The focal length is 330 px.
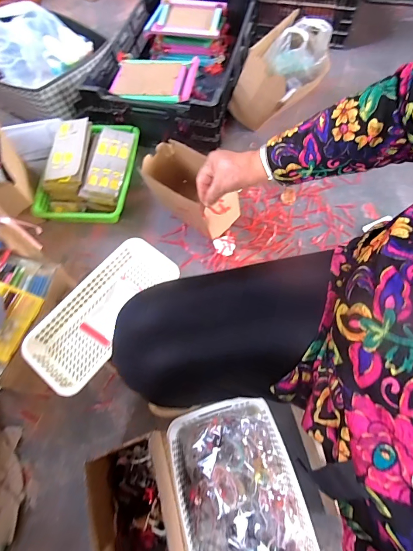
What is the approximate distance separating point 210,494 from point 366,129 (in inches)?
24.34

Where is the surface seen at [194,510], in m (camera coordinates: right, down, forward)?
(-0.020, 0.404, 0.619)

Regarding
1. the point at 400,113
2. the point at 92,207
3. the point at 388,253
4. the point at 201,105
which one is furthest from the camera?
the point at 92,207

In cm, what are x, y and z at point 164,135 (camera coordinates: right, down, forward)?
(-12.9, -43.5, 99.6)

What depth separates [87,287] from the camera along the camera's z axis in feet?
2.001

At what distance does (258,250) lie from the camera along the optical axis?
0.864 metres

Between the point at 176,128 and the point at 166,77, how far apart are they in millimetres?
146

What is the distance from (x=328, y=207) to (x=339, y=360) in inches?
29.20

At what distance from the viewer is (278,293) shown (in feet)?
1.233

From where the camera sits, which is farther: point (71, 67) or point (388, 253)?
point (71, 67)

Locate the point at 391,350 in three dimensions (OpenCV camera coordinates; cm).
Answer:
(11.3, 4.4, 20.6)

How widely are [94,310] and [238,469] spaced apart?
387 mm

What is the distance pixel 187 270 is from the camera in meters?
0.859

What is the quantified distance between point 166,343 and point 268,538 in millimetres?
450

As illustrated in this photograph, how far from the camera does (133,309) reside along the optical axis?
35.0 centimetres

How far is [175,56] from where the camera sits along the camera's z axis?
1167mm

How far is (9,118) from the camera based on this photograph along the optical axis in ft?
3.737

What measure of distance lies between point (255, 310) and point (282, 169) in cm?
18.9

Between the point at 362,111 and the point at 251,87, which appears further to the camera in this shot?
the point at 251,87

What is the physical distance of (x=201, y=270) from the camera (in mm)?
856

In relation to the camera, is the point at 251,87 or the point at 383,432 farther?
the point at 251,87

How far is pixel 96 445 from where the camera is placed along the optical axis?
715 mm

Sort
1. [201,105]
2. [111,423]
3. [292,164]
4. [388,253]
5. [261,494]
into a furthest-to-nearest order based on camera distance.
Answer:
1. [201,105]
2. [111,423]
3. [261,494]
4. [292,164]
5. [388,253]
